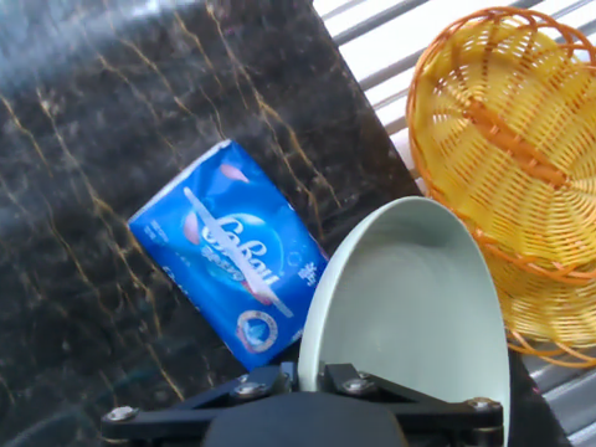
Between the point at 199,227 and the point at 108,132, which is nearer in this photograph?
the point at 199,227

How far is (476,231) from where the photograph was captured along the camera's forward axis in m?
0.382

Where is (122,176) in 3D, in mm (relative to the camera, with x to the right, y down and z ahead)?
(-137, -36, 442)

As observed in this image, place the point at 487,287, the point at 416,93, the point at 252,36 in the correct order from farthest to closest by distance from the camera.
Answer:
the point at 252,36, the point at 416,93, the point at 487,287

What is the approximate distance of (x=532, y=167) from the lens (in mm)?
406

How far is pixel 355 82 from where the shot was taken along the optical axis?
1.445 feet

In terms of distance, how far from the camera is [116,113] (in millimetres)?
441

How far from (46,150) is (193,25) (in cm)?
15.0

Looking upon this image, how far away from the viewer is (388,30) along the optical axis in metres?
0.440

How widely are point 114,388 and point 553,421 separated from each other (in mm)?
345

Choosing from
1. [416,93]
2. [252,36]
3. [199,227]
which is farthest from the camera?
[252,36]

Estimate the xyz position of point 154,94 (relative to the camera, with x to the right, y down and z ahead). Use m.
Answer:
(-0.112, -0.100, 0.441)

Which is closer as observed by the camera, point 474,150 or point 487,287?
point 487,287

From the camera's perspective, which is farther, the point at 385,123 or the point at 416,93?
the point at 385,123

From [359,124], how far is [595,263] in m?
0.204

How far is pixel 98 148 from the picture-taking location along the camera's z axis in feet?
1.449

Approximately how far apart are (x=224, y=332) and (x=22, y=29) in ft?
0.921

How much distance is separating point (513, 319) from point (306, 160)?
0.647 feet

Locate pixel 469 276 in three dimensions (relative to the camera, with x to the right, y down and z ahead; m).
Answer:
(0.086, 0.026, 0.278)

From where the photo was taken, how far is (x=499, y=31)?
0.375 meters

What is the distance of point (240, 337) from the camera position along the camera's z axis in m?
0.399

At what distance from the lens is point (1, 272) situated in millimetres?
443

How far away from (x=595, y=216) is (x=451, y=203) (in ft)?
0.395
